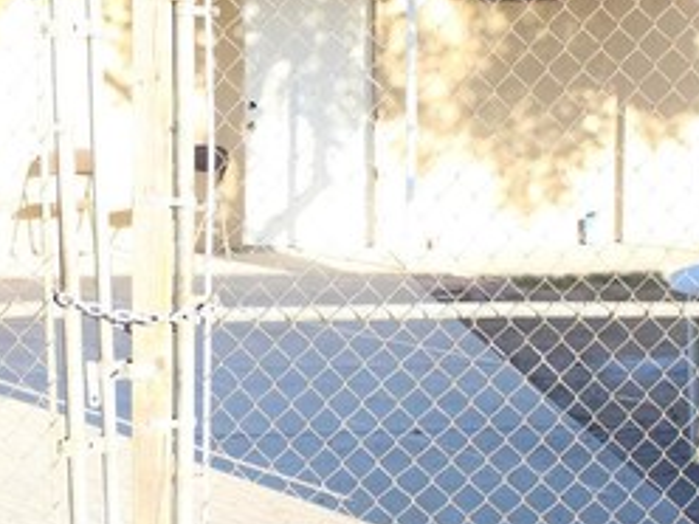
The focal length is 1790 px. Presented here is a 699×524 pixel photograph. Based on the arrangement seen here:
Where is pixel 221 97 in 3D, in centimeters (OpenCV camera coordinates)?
(-100, -128, 1388)

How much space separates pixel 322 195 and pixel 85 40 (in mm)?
9997

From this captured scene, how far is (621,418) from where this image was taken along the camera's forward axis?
8257 mm

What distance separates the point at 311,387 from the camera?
888 centimetres

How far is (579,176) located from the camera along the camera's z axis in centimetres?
1451

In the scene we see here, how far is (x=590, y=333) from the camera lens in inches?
412

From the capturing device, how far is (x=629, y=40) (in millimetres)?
14612

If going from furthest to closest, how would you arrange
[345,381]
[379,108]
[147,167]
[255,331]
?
[379,108] → [255,331] → [345,381] → [147,167]

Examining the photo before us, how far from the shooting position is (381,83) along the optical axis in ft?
46.6

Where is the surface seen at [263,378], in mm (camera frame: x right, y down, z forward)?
(-442, 601, 9195)

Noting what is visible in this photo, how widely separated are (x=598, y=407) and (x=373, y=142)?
6057 millimetres

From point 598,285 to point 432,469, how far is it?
17.5 ft

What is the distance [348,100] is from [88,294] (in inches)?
161

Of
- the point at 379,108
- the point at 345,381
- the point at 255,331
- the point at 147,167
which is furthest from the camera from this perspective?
the point at 379,108

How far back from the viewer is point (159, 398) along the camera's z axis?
4.38m

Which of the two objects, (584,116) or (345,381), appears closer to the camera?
(345,381)

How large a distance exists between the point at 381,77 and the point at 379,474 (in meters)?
7.50

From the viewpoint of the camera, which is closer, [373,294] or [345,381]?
[345,381]

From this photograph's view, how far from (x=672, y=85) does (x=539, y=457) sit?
7858 mm

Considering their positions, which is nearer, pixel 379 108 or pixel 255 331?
pixel 255 331

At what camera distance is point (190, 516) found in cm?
443

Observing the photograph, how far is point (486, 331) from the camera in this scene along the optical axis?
35.5 ft

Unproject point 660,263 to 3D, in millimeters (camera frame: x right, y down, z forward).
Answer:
(2232, 9, 13198)
